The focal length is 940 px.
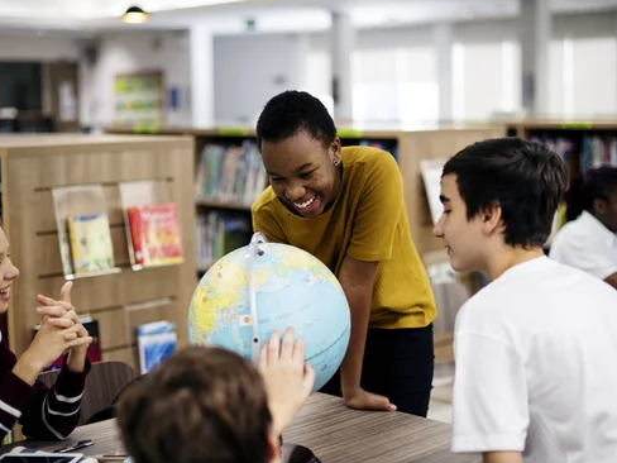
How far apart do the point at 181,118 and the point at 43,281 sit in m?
11.4

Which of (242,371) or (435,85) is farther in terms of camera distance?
(435,85)

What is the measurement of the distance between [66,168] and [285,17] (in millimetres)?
10552

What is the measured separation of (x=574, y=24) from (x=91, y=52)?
821 centimetres

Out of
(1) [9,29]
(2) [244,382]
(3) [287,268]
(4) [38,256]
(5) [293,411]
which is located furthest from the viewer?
(1) [9,29]

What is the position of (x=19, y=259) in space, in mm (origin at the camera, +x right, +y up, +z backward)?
(-1245, -123, -4033)

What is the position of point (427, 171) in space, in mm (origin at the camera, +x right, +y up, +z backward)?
(688, 346, -5446)

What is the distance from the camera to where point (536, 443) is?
73.9 inches

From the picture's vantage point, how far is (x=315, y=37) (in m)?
18.2

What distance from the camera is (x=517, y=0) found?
1276cm

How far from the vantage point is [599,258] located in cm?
471

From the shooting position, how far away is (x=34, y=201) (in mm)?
4062

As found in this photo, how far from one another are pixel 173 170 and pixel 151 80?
37.4 feet

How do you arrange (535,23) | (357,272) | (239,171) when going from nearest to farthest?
(357,272) < (239,171) < (535,23)

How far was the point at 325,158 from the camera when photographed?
2.41 metres

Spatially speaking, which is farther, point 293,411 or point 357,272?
point 357,272

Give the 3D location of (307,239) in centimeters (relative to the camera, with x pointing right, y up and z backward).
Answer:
(0, -2, -261)

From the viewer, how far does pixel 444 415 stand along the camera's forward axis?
5.68 meters

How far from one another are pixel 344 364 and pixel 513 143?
32.2 inches

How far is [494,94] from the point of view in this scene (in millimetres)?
16624

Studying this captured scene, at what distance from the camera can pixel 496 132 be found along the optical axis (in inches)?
235

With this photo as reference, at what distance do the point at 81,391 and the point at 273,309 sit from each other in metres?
0.73

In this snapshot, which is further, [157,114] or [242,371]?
[157,114]
